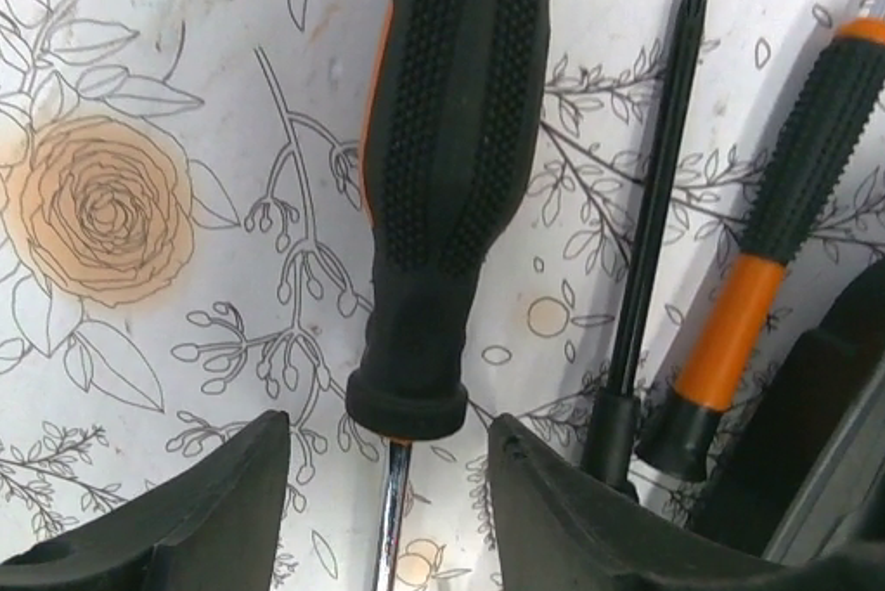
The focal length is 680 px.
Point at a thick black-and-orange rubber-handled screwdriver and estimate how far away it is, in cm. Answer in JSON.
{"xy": [451, 148], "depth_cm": 10.7}
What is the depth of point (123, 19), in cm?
12.8
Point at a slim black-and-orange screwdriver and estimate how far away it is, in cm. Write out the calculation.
Location: (771, 233)
Opposite edges: (762, 181), (822, 208)
Span in pixels = √((822 − 762)² + (208 − 181)²) = 66 px
Real span ≈ 1.2 cm
Depth = focal length × real span / span in pixels = 680 × 1.2 / 66 = 12.4 cm
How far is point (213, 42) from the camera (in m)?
0.129
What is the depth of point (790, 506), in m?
0.124
